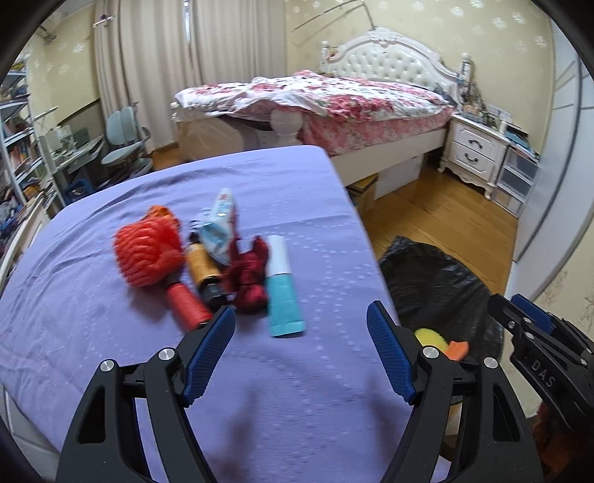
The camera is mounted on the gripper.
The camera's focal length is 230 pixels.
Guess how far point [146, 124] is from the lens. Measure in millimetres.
1891 millimetres
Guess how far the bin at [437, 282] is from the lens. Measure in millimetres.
356 millimetres
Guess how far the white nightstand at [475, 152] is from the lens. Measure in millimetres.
1254 millimetres
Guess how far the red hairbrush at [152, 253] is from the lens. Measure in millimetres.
160 millimetres
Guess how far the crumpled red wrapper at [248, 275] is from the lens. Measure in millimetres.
172 millimetres
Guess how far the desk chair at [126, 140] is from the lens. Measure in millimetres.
1624 millimetres
